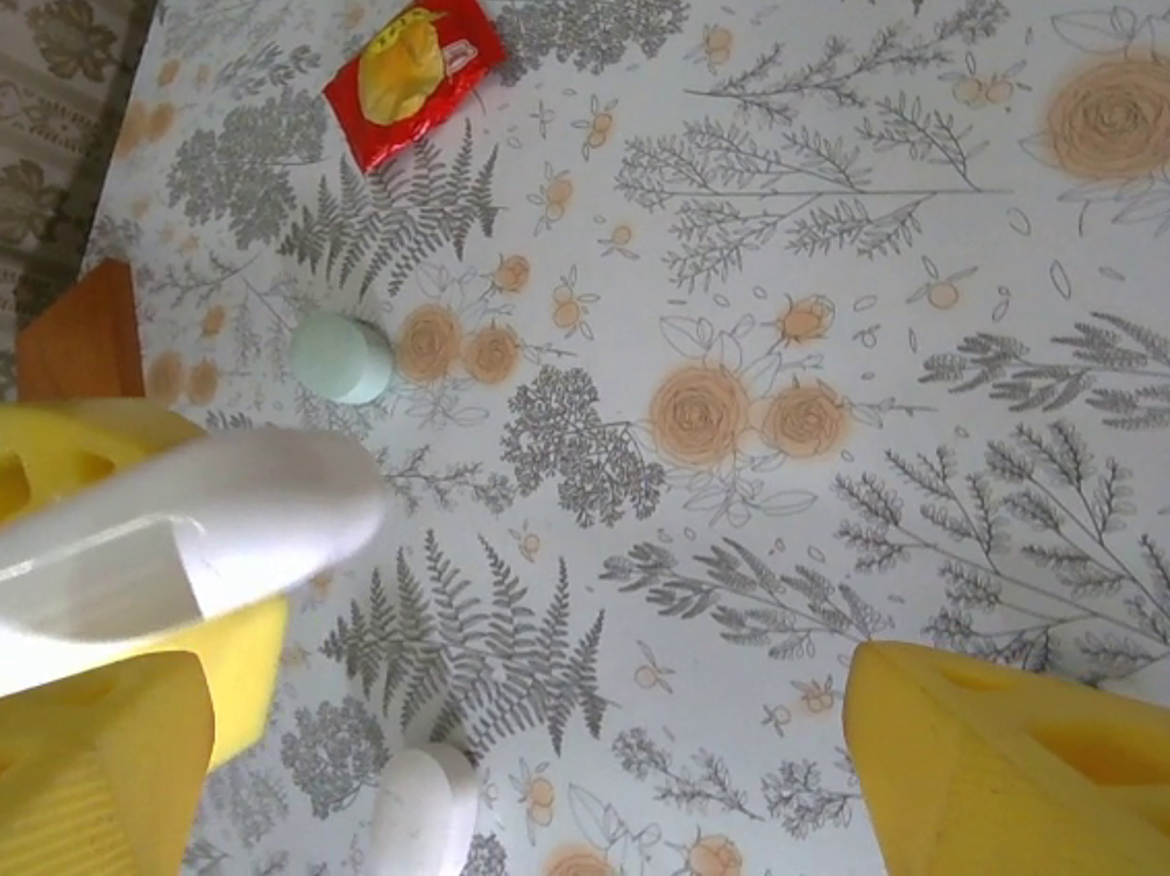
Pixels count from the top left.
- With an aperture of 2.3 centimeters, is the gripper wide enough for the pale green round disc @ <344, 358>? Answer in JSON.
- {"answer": false}
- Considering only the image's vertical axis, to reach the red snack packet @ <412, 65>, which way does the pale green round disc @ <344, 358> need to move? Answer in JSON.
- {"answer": "up"}
